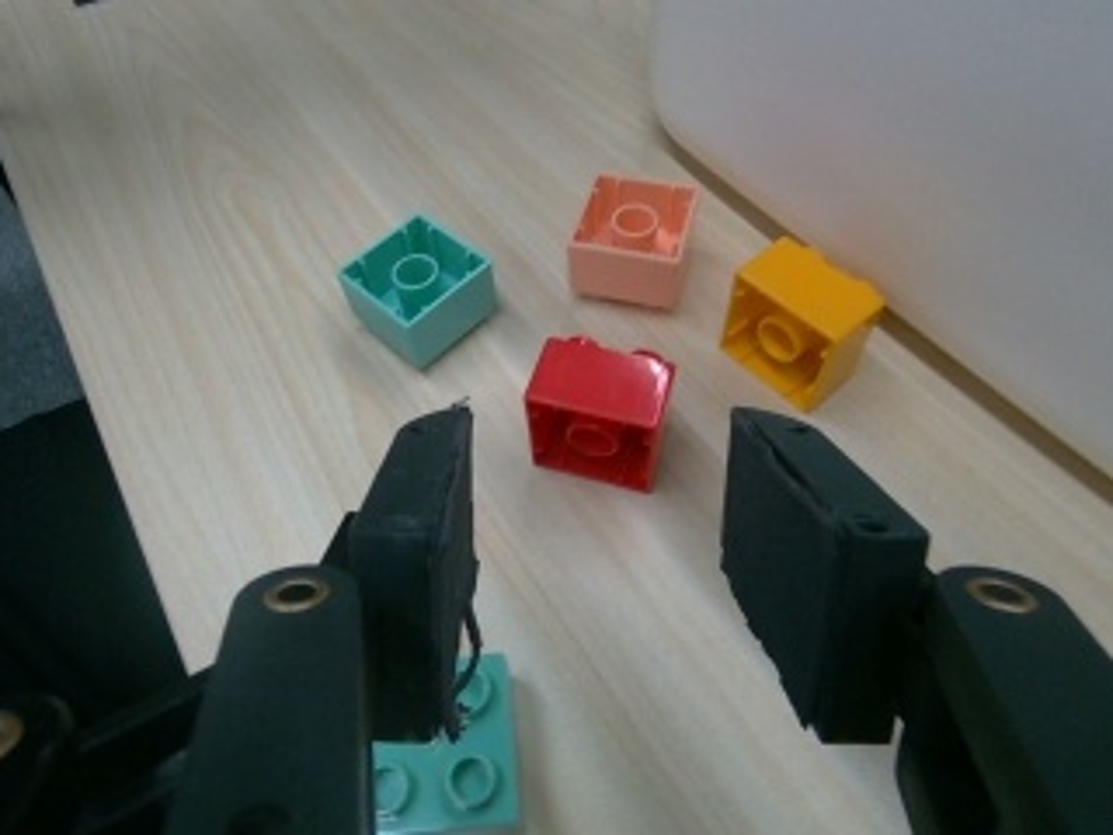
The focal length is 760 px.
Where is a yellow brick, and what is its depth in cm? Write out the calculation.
Pixel: (798, 321)
Edge pixels: (760, 377), (830, 265)
Size in pixels = sqrt((830 - 760)**2 + (377 - 265)**2) = 132 px
Actual size ~ 3.5 cm
Depth = focal length * actual size / size in pixels = 760 * 3.5 / 132 = 20.2 cm
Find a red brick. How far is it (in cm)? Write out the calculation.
Pixel: (599, 408)
Edge pixels: (525, 393), (664, 426)
Size in pixels = sqrt((664 - 525)**2 + (426 - 393)**2) = 143 px
Actual size ~ 3.2 cm
Depth = focal length * actual size / size in pixels = 760 * 3.2 / 143 = 17.0 cm
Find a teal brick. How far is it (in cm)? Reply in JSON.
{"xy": [471, 767], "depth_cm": 14.2}
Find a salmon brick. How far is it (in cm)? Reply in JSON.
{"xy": [634, 241], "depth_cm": 21.2}
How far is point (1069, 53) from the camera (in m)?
0.13
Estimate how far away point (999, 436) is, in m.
0.19
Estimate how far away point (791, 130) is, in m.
0.20
